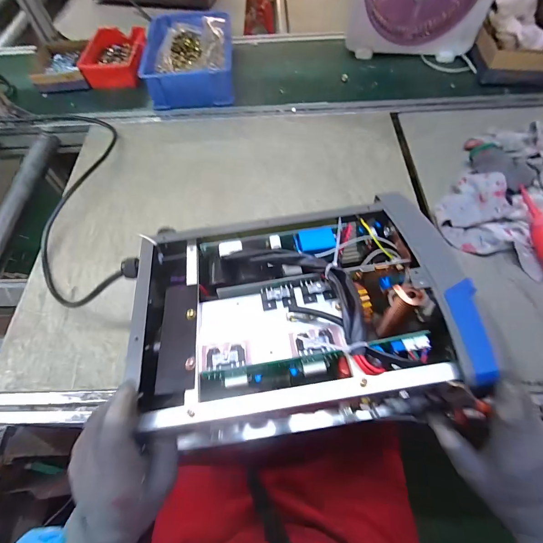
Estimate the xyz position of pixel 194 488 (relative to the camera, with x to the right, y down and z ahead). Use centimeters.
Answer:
(-12.7, 35.9, 51.7)

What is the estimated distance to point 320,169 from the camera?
649 mm

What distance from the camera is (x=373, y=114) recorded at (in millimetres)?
738

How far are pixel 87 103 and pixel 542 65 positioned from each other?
3.813 feet

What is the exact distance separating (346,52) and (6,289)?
1127mm

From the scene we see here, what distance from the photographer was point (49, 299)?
0.522 m

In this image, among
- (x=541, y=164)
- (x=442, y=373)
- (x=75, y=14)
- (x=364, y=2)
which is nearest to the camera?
(x=442, y=373)

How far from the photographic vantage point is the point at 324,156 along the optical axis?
66.4 cm

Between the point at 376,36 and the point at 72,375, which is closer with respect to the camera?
the point at 72,375

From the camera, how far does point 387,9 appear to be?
30.67 inches

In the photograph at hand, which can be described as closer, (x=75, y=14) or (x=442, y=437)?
(x=442, y=437)

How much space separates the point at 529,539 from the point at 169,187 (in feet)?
2.291

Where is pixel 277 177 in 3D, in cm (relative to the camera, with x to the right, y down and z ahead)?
(1.3, -19.4, 64.4)

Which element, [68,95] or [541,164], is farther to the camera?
[68,95]

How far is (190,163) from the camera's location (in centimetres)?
67.1

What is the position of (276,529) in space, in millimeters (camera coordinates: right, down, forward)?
(7, 324, 392)

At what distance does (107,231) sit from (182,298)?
1.107 ft

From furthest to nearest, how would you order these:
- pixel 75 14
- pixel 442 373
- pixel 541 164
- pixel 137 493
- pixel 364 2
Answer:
1. pixel 75 14
2. pixel 364 2
3. pixel 541 164
4. pixel 442 373
5. pixel 137 493

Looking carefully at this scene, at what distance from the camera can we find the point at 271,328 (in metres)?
0.335

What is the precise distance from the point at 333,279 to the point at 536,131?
0.633 meters

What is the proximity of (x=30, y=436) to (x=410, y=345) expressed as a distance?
549mm

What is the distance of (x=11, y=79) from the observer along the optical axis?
95.3 cm

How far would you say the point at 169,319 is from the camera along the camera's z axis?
336 mm
